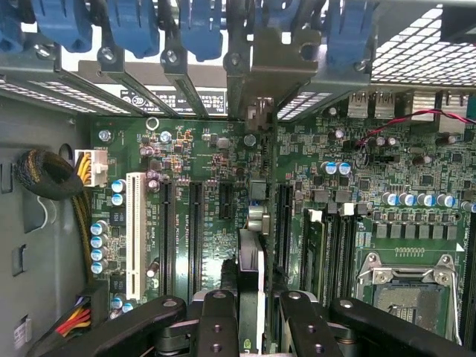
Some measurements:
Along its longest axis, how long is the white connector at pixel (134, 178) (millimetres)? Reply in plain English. At its longest, the white connector at pixel (134, 178) measures roughly 86 millimetres.
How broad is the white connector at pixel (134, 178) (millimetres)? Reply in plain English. The estimated width of the white connector at pixel (134, 178) is 12 millimetres.
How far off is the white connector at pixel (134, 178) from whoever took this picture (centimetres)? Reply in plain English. The camera sees the white connector at pixel (134, 178) at a depth of 19.3 centimetres.
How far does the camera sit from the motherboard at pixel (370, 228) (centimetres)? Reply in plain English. Looking through the camera, the motherboard at pixel (370, 228) is about 21.2 centimetres away.
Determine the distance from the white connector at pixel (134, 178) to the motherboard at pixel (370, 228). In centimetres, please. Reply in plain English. The distance from the white connector at pixel (134, 178) to the motherboard at pixel (370, 228) is 16.9 centimetres.
